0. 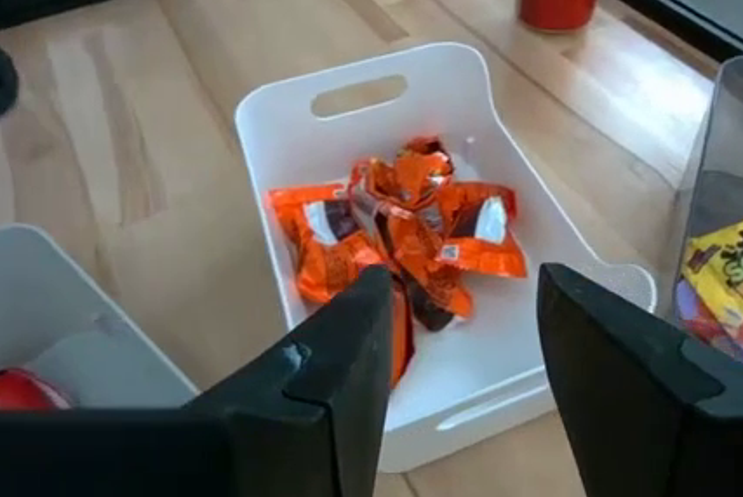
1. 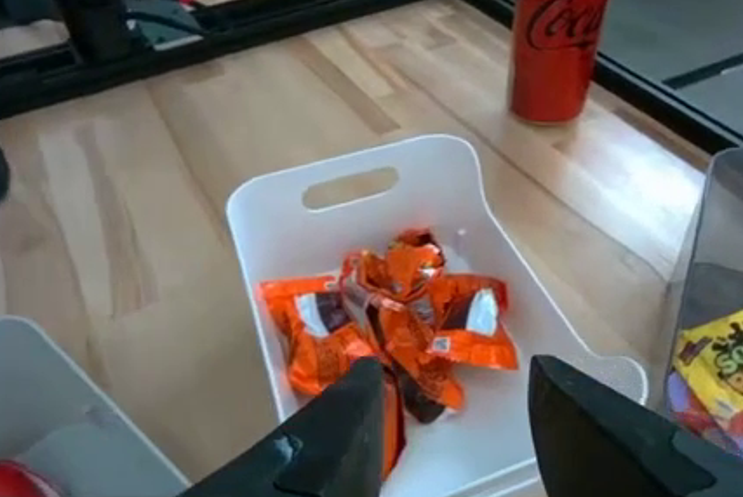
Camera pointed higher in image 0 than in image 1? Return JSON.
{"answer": "no"}

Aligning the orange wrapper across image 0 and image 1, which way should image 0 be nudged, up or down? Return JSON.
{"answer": "down"}

